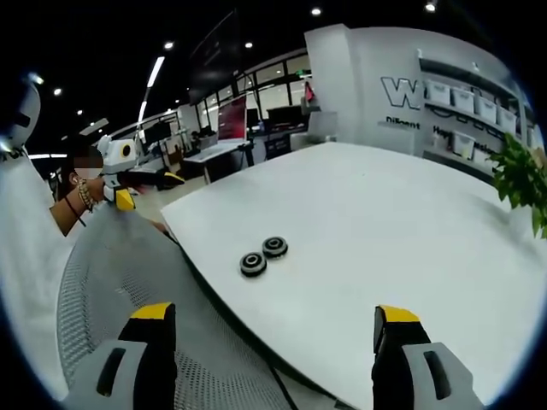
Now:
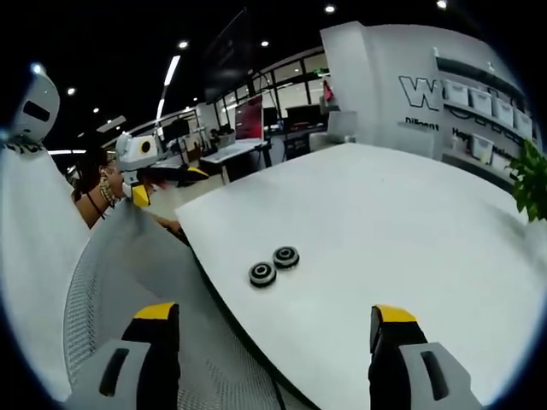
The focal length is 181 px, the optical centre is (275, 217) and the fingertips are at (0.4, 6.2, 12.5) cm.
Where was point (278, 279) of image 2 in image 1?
[268, 268]
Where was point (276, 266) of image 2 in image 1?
[266, 256]
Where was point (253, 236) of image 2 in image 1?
[240, 229]
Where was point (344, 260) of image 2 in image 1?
[332, 248]
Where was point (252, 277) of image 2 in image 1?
[243, 266]
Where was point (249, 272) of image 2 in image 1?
[240, 262]
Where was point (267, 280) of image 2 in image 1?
[258, 269]
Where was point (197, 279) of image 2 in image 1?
[188, 274]
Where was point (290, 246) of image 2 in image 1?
[278, 236]
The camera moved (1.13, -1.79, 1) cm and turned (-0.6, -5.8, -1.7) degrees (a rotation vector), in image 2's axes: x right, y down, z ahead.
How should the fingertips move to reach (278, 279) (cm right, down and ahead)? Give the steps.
Match in image 1: (268, 268)
Lens distortion: too large to triangulate
Depth by eye ~ 27.7 cm
Right of the camera ~ 0.4 cm
Down from the camera ~ 9.9 cm
From the fingertips = (right, down, depth) - fingertips = (0.4, 9.9, 27.7) - (0.4, 6.2, 12.5) = (0.0, 3.7, 15.2) cm
Between the fingers? no
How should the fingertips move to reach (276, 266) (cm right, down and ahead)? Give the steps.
Match in image 1: (266, 256)
Lens distortion: too large to triangulate
Depth by eye ~ 30.0 cm
Right of the camera ~ 0.1 cm
Down from the camera ~ 8.4 cm
From the fingertips = (right, down, depth) - fingertips = (0.1, 8.4, 30.0) - (0.4, 6.2, 12.5) = (-0.3, 2.2, 17.5) cm
Between the fingers? no
